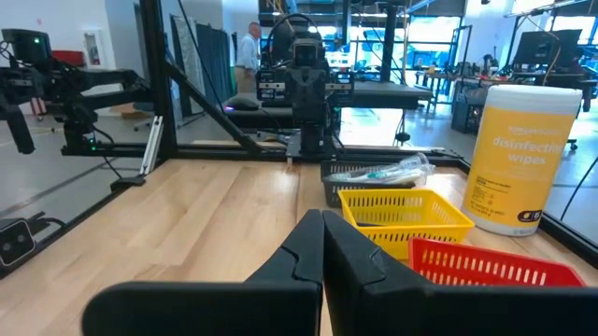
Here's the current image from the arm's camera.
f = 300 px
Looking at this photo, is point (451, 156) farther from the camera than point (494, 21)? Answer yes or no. No
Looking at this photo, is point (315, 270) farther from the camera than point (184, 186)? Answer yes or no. No
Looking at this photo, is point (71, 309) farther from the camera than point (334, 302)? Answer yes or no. Yes
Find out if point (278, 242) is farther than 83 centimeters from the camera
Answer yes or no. No
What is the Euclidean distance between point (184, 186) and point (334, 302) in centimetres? 57.8 centimeters
